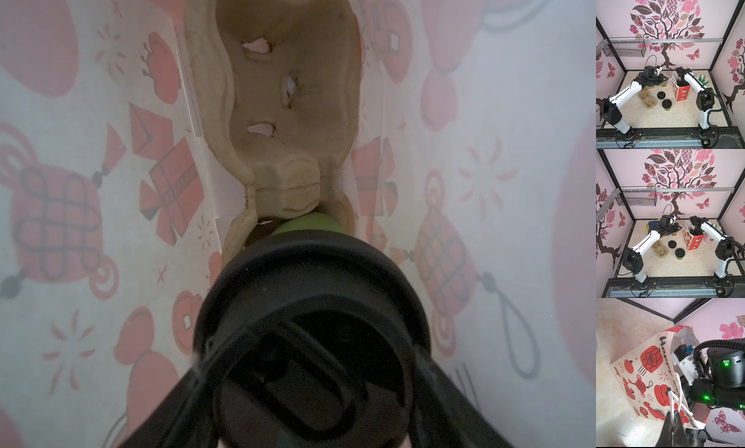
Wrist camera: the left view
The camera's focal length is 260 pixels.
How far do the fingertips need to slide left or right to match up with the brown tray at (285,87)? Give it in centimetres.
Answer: Compared with the fingertips, the brown tray at (285,87) sits off to the side by 1.4 cm to the left.
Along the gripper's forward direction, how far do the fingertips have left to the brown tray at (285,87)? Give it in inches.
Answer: Projected onto the approach axis, the distance from the fingertips to the brown tray at (285,87) comes to 4.2 in.
